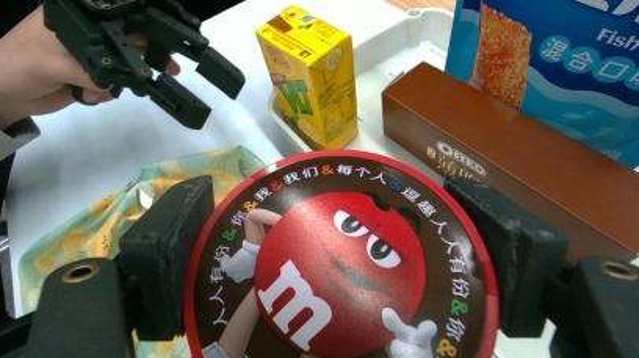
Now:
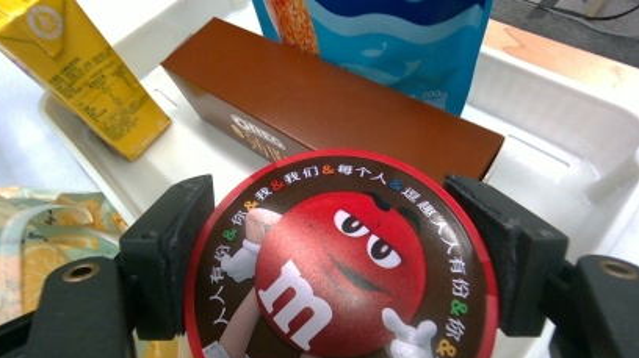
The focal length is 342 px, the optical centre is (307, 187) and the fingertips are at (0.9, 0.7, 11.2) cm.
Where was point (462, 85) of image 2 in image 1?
[637, 149]
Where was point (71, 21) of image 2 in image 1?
[344, 58]
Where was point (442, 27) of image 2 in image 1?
out of view
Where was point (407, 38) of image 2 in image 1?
[613, 111]
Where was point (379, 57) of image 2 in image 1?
[579, 120]
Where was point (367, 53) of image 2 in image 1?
[568, 116]
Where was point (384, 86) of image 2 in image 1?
[572, 139]
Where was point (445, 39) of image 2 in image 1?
out of view
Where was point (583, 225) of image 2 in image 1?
out of view
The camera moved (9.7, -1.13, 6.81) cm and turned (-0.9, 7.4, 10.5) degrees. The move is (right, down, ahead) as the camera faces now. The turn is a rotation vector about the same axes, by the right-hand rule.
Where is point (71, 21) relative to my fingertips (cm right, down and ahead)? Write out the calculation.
Match in image 1: (344, 58)
Lens distortion: small
With the camera's turn undone = (344, 58) rotated by (0.9, -7.4, -10.5) degrees = (275, 51)
Disparity in x = 275 - 71 = 204 px
Pixels from centre = 275 - 307 = -32 px
Depth = (focal length * move right - pixels from centre * move ahead) / disparity = (342 * 9.7 - (-32) * 6.81) / 204 = (3317.4 - (-217.92)) / 204 = 3535.32 / 204 = 17.3 cm
Right of the camera ≈ -12.1 cm
Down from the camera ≈ -8.6 cm
From the fingertips = (right, down, depth) - fingertips = (-12.1, -8.6, 17.3) - (0.9, 0.7, 11.2) = (-13.0, -9.3, 6.1) cm
Between the fingers? no
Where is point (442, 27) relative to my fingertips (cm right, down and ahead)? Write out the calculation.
Match in image 1: out of view, so can't triangulate
Depth ≈ 14.3 cm
Right of the camera = (x - centre x) * depth / focal length = (442 - 307) * 14.3 / 342 = 5.6 cm
Down from the camera = (y - centre y) * depth / focal length = (27 - 187) * 14.3 / 342 = -6.7 cm
From the fingertips = (right, down, depth) - fingertips = (5.6, -6.7, 14.3) - (0.9, 0.7, 11.2) = (4.7, -7.4, 3.1) cm
Between the fingers? no
